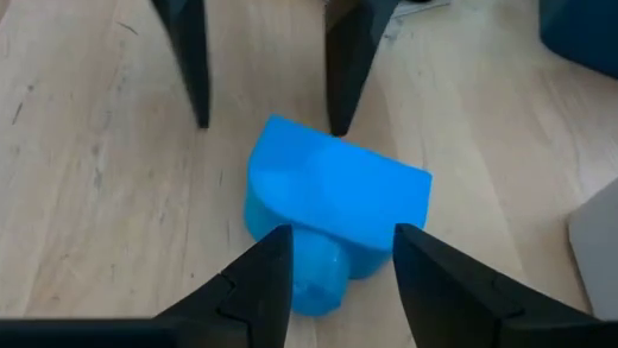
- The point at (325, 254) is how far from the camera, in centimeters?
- 11.8cm
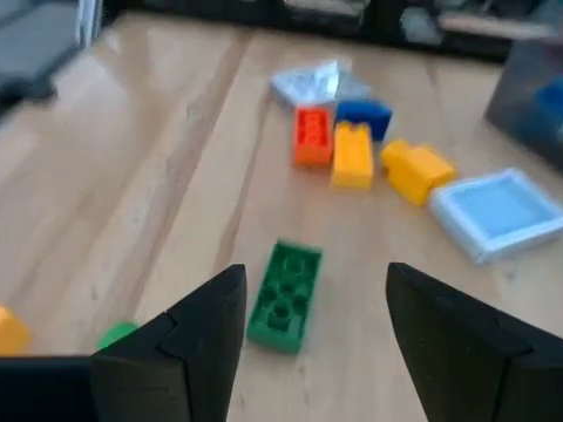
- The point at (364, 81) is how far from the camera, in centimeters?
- 45.9cm
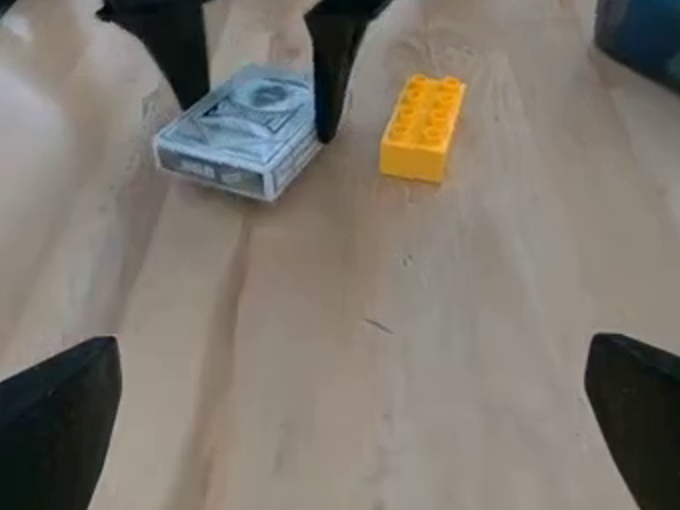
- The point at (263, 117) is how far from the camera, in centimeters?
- 32.0cm
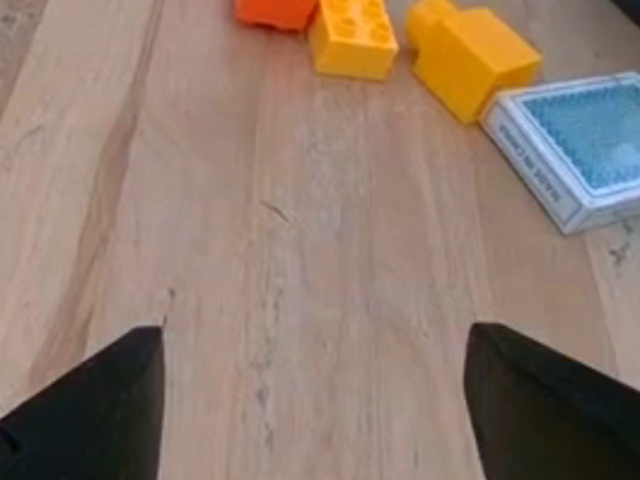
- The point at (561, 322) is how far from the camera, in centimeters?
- 30.1cm
